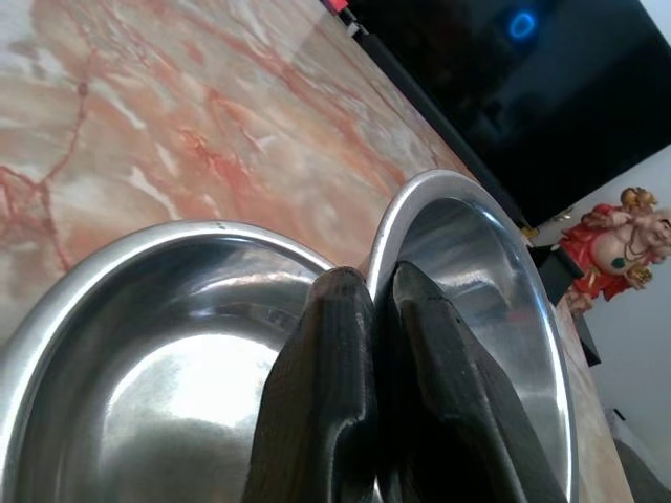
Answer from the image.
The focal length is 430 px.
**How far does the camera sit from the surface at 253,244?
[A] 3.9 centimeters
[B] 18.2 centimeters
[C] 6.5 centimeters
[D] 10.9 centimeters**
B

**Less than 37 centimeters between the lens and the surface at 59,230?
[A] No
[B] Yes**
B

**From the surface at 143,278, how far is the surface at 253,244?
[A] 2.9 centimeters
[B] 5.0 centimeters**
B

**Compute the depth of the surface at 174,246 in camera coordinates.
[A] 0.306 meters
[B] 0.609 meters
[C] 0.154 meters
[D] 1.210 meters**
C

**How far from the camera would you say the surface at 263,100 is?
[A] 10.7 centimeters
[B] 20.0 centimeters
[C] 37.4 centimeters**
C

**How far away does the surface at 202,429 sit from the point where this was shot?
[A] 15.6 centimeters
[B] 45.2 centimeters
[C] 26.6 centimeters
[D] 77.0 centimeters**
A

